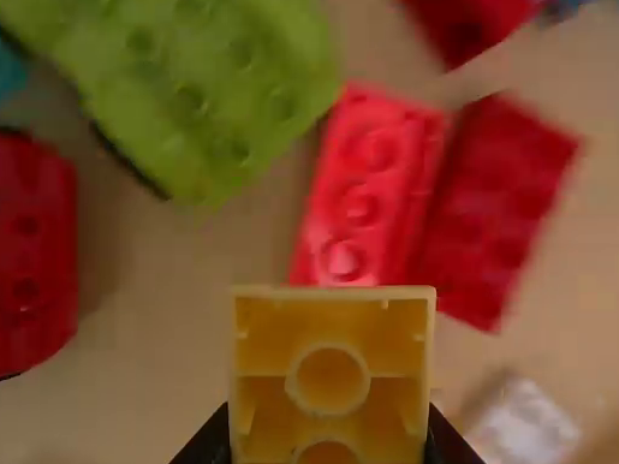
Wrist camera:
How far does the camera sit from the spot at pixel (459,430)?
154 millimeters.
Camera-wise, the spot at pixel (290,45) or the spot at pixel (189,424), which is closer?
The spot at pixel (290,45).
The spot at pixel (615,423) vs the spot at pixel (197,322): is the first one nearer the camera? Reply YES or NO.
NO.
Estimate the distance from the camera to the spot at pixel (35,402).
137 millimeters.
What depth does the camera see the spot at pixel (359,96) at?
137 millimeters.
